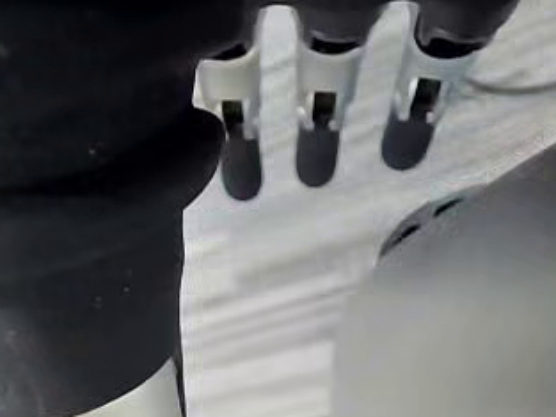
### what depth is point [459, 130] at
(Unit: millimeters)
585 mm

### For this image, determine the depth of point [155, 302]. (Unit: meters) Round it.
0.07 m

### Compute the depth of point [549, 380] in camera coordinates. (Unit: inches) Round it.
5 in

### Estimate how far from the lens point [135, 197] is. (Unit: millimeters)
65 mm

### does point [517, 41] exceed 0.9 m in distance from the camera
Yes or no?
no

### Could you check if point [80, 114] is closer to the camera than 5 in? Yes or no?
yes

